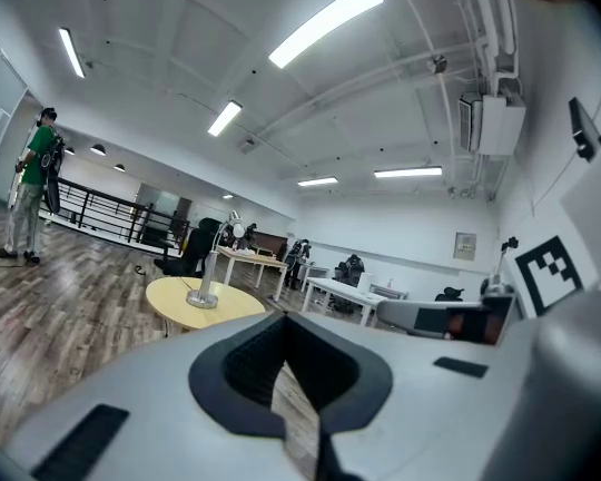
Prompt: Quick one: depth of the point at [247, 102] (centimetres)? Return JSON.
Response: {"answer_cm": 272.6}

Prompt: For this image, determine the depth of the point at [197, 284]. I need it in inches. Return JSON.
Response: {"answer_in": 35.6}

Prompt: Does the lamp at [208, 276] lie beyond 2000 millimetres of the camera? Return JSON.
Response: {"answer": false}

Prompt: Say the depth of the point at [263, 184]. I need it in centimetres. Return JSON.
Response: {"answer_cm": 510.8}

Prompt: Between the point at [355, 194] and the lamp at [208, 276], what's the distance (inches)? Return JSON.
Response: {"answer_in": 193.3}

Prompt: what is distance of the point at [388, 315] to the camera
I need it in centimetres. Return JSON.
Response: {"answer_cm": 15.5}

